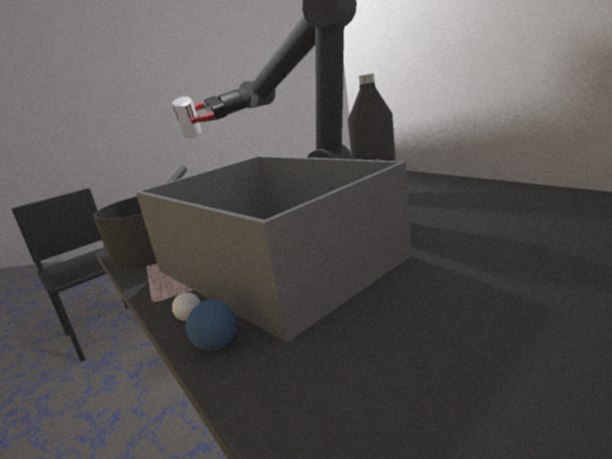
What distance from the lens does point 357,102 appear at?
0.756 meters

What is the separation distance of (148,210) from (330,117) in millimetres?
514

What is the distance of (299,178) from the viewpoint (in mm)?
839

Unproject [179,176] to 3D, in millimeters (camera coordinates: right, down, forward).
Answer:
(-350, -146, 1070)

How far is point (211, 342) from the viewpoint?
49.7 centimetres

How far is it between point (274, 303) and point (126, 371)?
6.102ft

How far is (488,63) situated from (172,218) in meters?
0.830

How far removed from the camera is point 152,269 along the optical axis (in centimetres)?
81.6

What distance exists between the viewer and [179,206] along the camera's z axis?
24.44 inches

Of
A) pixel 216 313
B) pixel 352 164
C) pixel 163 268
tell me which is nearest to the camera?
pixel 216 313

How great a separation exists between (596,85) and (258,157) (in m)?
0.714

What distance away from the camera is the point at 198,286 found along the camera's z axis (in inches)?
26.67

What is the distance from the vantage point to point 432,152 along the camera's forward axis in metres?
1.180

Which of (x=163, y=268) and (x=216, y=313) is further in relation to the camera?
(x=163, y=268)

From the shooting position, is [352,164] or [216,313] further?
[352,164]

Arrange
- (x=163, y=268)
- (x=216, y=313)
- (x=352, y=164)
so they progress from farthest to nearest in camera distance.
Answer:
(x=163, y=268)
(x=352, y=164)
(x=216, y=313)

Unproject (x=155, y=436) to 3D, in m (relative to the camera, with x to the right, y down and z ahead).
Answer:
(-0.621, 0.848, 1.595)

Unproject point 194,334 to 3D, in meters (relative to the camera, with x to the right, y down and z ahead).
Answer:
(-0.143, 0.134, 0.497)

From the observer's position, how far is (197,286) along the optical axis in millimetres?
680

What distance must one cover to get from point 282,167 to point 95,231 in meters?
2.031

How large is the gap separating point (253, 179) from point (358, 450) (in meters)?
0.668

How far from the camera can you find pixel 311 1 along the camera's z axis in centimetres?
89.5
